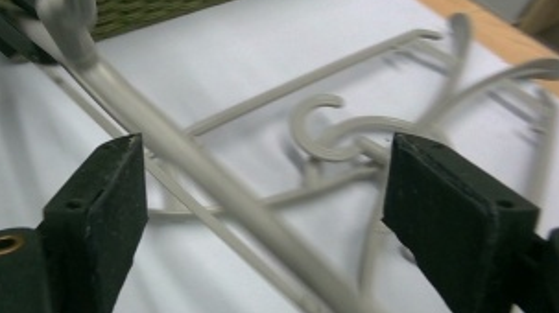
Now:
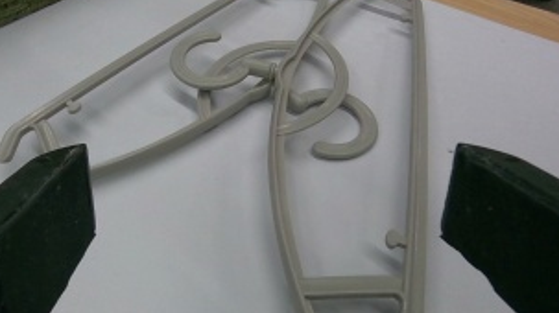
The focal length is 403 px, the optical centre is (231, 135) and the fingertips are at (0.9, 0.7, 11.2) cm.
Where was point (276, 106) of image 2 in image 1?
[381, 193]
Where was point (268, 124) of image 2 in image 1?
[369, 208]
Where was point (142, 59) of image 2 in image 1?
[265, 107]
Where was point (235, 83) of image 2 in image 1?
[345, 160]
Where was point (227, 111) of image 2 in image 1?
[332, 185]
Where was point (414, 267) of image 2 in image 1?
out of view
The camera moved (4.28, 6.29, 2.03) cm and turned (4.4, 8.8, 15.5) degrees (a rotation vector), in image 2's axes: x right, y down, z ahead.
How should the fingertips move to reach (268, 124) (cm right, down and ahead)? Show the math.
In image 1: (369, 208)
Lens distortion: small
With the camera's turn undone = (369, 208) rotated by (-4.4, -8.8, -15.5) degrees = (323, 206)
Disparity in y = 206 − 124 = 82 px
Pixels from centre = 206 − 135 = 71 px
Depth = (focal length × move down − pixels from centre × move ahead) ÷ disparity = (403 × 6.29 − 71 × 2.03) ÷ 82 = (2534.87 − 144.13) ÷ 82 = 2390.74 ÷ 82 = 29.2 cm
Right of the camera = (x − centre x) × depth ÷ focal length = (268 − 231) × 29.2 ÷ 403 = 2.7 cm
Down from the camera = (y − centre y) × depth ÷ focal length = (124 − 135) × 29.2 ÷ 403 = -0.8 cm
From the fingertips = (right, down, depth) − fingertips = (2.7, -0.8, 29.2) − (0.9, 0.7, 11.2) = (1.8, -1.5, 18.0) cm
Is that point where the fingertips would close? no
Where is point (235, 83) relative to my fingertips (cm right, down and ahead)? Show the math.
In image 1: (345, 160)
Lens distortion: small
With the camera's turn undone = (345, 160) rotated by (-4.4, -8.8, -15.5) degrees = (288, 167)
Disparity in y = 167 − 83 = 84 px
Pixels from centre = 167 − 135 = 32 px
Depth = (focal length × move down − pixels from centre × move ahead) ÷ disparity = (403 × 6.29 − 32 × 2.03) ÷ 84 = (2534.87 − 64.96) ÷ 84 = 2469.91 ÷ 84 = 29.4 cm
Right of the camera = (x − centre x) × depth ÷ focal length = (235 − 231) × 29.4 ÷ 403 = 0.3 cm
Down from the camera = (y − centre y) × depth ÷ focal length = (83 − 135) × 29.4 ÷ 403 = -3.8 cm
From the fingertips = (right, down, depth) − fingertips = (0.3, -3.8, 29.4) − (0.9, 0.7, 11.2) = (-0.6, -4.5, 18.2) cm
Is that point where the fingertips would close? no
